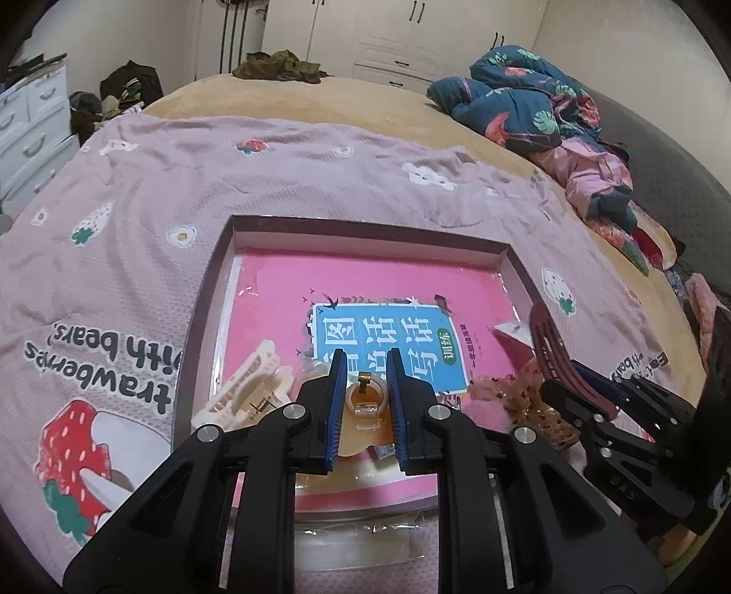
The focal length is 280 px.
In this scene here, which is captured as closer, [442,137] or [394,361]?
[394,361]

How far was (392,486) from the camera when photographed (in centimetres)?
15.2

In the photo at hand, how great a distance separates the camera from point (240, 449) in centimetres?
6.2

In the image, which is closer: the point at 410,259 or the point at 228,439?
the point at 228,439

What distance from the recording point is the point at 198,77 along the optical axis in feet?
6.511

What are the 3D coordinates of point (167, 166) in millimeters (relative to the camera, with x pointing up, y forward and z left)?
(182, 304, 288)

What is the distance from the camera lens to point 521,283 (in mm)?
280

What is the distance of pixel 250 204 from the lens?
28.8 centimetres

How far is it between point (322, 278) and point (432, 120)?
867 millimetres

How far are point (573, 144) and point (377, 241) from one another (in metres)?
0.950

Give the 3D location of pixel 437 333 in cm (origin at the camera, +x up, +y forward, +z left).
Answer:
(-3.7, 23.6, -6.2)

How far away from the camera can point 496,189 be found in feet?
1.587

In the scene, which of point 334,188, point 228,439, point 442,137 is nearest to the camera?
point 228,439

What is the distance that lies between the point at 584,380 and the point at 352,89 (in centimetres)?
123.9

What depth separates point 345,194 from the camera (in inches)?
13.06

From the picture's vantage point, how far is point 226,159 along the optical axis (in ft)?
1.080

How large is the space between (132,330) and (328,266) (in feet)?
0.612

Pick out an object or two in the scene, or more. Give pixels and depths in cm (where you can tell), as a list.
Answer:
- shallow box (365, 228): 26.2 cm
- pale ring (362, 397)
